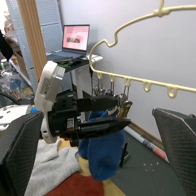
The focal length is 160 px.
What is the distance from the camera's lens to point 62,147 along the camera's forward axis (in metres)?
0.448

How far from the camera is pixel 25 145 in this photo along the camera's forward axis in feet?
0.243

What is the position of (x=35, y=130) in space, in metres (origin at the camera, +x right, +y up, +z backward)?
(-0.036, -0.019, -0.089)

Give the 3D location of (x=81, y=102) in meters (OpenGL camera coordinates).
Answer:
(-0.025, -0.007, -0.244)

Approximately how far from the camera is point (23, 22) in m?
0.380

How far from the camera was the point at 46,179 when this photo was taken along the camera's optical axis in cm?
35.4

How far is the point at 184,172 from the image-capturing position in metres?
0.077

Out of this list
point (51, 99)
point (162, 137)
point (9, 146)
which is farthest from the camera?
point (51, 99)

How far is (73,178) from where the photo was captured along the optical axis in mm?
365

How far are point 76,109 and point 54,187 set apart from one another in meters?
0.231

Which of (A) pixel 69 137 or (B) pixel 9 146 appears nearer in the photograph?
(B) pixel 9 146

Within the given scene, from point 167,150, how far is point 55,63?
6.16 inches

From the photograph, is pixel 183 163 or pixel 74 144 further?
pixel 74 144

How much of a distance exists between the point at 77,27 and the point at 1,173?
1.367m

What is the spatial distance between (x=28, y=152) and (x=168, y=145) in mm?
76

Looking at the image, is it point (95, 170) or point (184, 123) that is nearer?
point (184, 123)

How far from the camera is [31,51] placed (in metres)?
0.423

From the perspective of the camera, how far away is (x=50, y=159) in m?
0.402

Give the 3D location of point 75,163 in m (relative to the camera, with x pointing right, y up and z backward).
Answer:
(-0.055, -0.160, -0.388)

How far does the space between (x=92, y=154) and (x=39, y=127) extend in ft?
0.602

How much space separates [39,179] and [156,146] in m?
1.018

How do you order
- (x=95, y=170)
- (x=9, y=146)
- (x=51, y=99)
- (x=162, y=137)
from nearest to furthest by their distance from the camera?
(x=9, y=146)
(x=162, y=137)
(x=51, y=99)
(x=95, y=170)

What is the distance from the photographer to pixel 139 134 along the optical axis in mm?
1308
